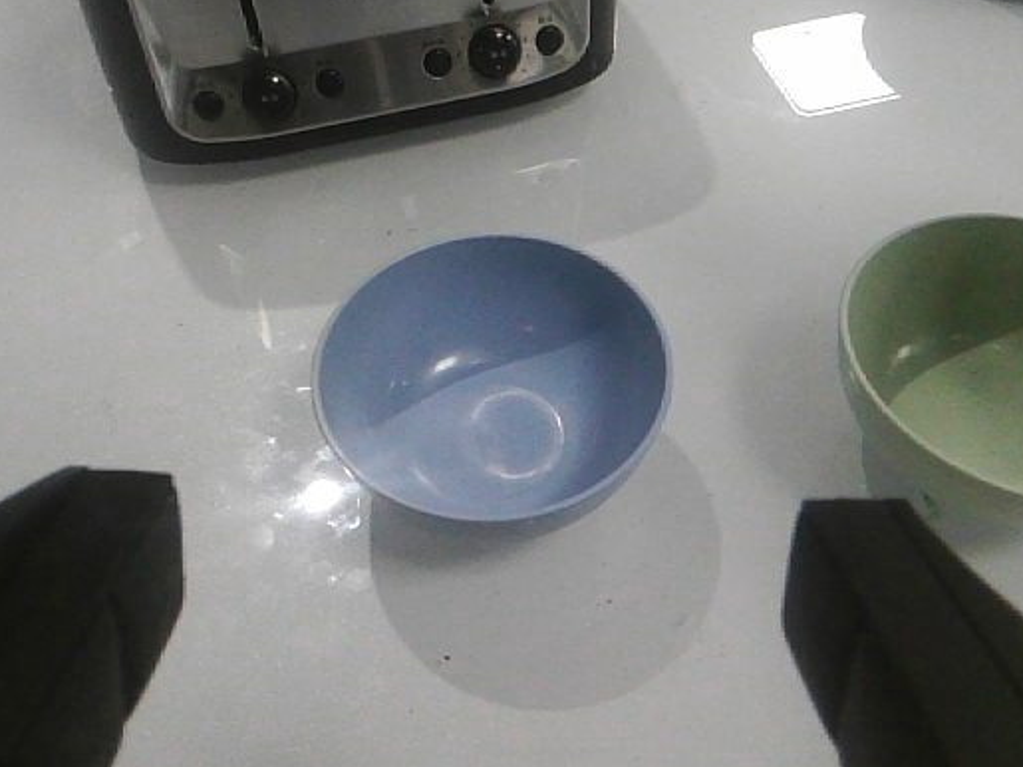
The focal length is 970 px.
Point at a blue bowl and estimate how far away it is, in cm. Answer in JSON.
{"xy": [493, 370], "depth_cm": 42.8}
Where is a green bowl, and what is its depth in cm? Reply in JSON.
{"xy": [988, 326], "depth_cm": 41.4}
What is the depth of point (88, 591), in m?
0.086
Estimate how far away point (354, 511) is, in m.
0.394
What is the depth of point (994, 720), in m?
0.076
